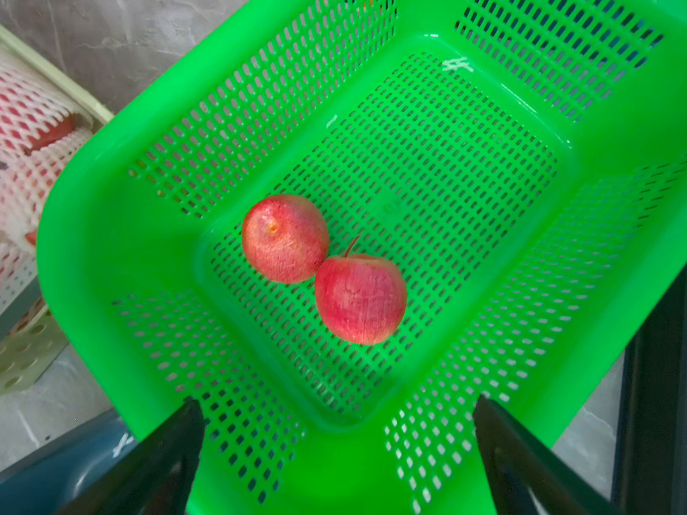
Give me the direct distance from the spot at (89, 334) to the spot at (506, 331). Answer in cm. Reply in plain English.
Between the spot at (89, 334) and the spot at (506, 331), the distance is 23.1 centimeters.

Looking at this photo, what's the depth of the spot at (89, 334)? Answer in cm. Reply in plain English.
The spot at (89, 334) is at a depth of 14.3 centimeters.

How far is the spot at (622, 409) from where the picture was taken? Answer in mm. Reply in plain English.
The distance from the camera to the spot at (622, 409) is 219 millimeters.

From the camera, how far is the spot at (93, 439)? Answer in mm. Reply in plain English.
The distance between the lens and the spot at (93, 439) is 200 millimeters.

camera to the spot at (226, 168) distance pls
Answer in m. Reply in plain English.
From where the picture was taken, the spot at (226, 168) is about 0.229 meters away.

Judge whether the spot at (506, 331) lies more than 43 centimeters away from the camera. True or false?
false

